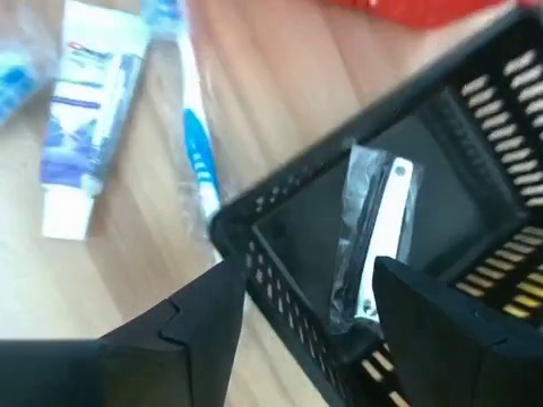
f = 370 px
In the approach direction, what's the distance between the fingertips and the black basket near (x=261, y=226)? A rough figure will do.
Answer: It's 0.06 metres.
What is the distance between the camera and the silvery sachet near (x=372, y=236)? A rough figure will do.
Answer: The depth is 0.17 metres.
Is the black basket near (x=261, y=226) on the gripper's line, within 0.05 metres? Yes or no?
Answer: Yes
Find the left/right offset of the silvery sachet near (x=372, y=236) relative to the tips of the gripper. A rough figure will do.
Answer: 0.03 metres to the right to line up with the silvery sachet near (x=372, y=236).
